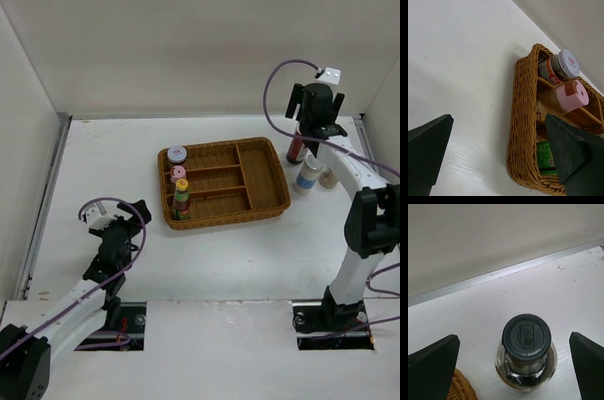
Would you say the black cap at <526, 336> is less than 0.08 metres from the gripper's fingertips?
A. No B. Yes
B
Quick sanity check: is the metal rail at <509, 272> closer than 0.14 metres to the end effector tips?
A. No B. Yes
A
